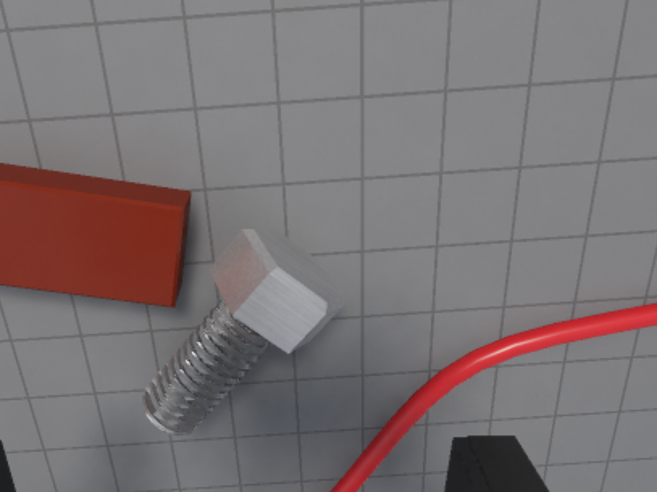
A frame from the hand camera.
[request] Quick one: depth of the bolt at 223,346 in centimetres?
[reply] 14.7 centimeters
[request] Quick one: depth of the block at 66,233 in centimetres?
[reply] 13.7 centimeters
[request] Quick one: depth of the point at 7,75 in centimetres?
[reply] 13.7 centimeters
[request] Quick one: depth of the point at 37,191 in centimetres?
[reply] 13.2 centimeters
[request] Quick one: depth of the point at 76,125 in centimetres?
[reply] 14.3 centimeters
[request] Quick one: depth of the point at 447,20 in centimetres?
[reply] 14.6 centimeters
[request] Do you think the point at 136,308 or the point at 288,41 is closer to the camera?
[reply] the point at 288,41
